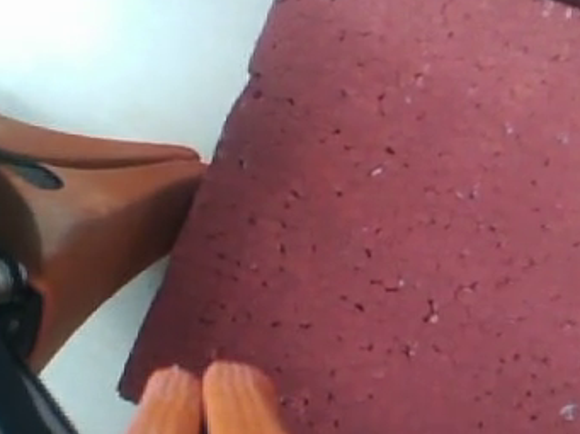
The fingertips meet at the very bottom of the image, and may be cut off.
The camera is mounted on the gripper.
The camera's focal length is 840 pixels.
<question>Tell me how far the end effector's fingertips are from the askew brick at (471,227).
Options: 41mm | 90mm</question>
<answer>90mm</answer>
